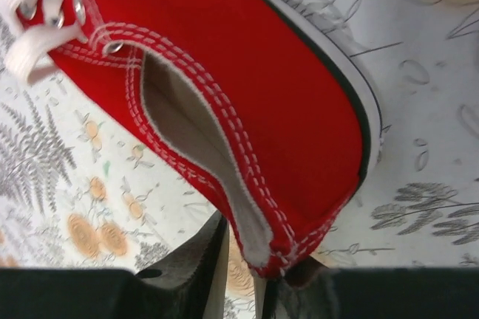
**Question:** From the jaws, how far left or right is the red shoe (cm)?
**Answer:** 0.7 centimetres to the left.

